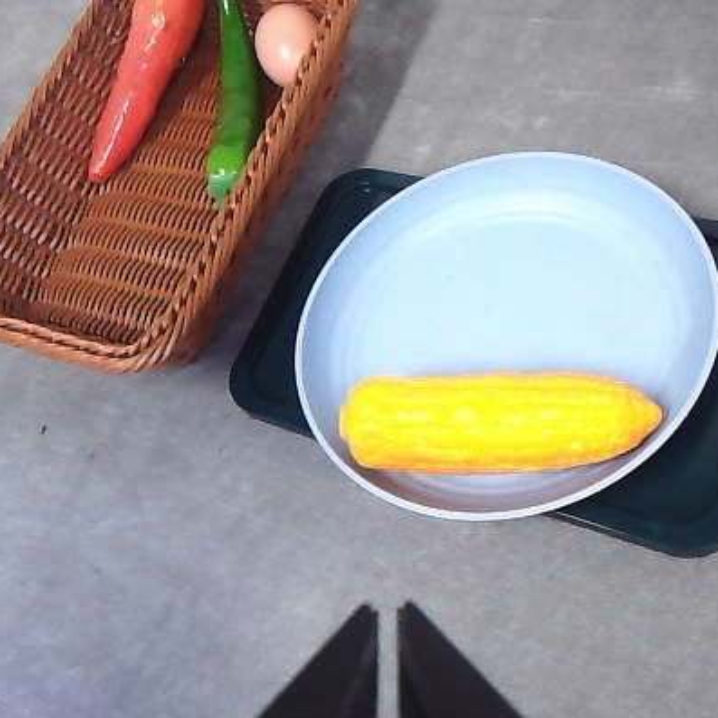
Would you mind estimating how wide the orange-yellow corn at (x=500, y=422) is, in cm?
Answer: 4.3 cm
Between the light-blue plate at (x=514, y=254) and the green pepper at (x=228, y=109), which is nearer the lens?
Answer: the light-blue plate
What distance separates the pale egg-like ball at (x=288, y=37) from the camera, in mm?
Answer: 475 mm
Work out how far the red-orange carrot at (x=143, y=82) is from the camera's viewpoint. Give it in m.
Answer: 0.515 m
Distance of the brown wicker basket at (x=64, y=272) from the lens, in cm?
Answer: 51.7 cm
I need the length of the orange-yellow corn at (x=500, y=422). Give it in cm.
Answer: 13.6 cm
